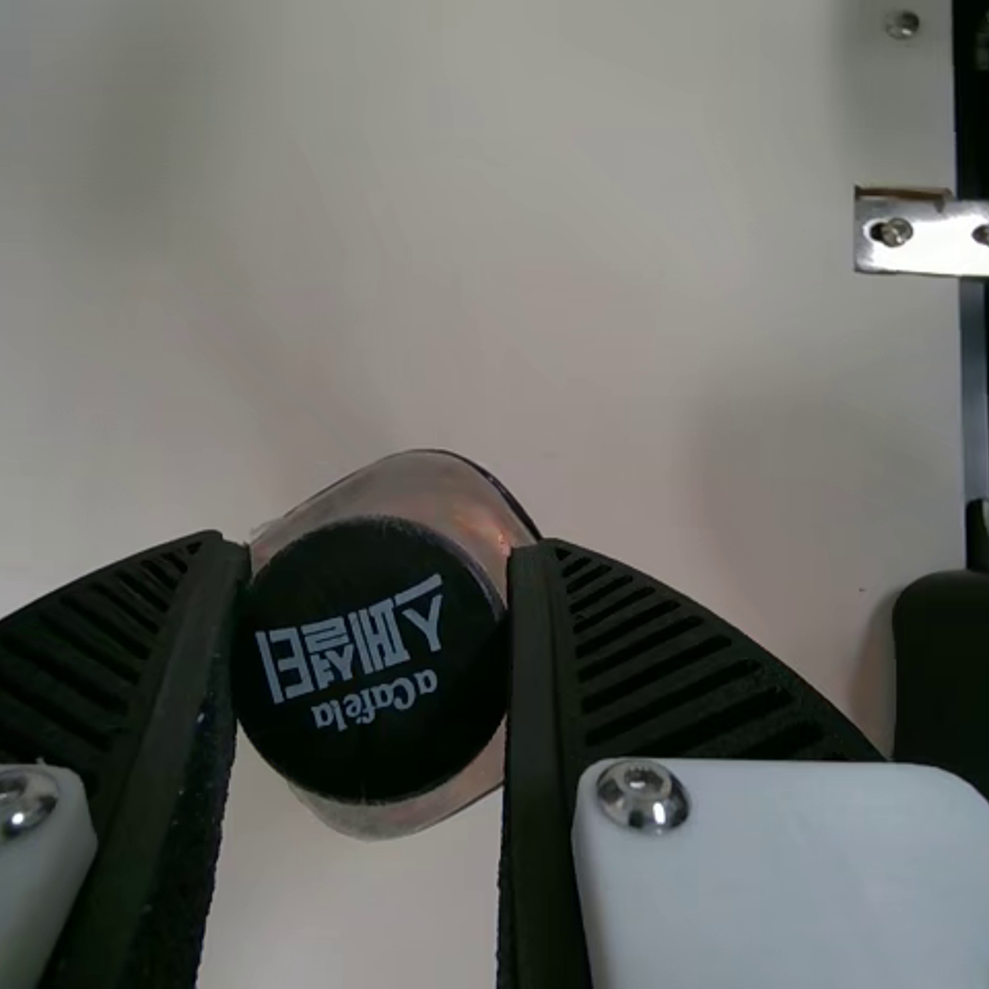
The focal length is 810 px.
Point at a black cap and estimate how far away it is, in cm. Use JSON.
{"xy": [373, 650], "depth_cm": 11.0}
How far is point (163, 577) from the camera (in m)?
0.11
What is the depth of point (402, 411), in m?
0.33
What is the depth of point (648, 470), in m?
0.32
